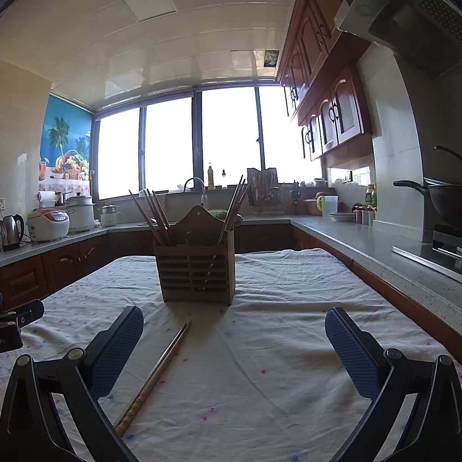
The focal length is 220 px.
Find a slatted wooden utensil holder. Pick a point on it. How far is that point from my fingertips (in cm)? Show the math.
Where the fingertips would meet: pixel (234, 304), depth ≈ 12.9 cm
Slatted wooden utensil holder: pixel (193, 272), depth ≈ 39.9 cm
Forward = object depth − fingertip depth = 39.9 − 12.9 = 27.0 cm
Right of the fingertips ≈ -7.4 cm
Down from the fingertips ≈ 1.5 cm
Straight-line distance = √(forward² + right² + down²) = √(27.0² + (-7.4)² + 1.5²) = 28.0 cm
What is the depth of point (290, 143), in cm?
203.4
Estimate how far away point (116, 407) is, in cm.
15.1
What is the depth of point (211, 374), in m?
0.22
